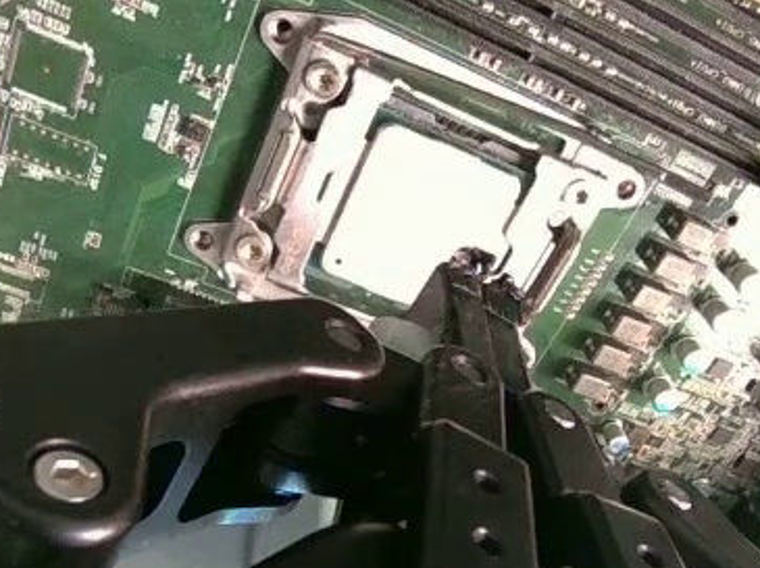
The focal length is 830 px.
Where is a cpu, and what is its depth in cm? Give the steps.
Location: (413, 211)
Edge pixels: (391, 298), (457, 148)
Apparent span = sqrt((457 - 391)**2 + (298 - 148)**2) = 164 px
Actual span ~ 4.2 cm
Depth = focal length * actual span / apparent span = 830 * 4.2 / 164 = 21.3 cm
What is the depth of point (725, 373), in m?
0.25
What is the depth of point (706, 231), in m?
0.21
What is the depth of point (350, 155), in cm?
19.4
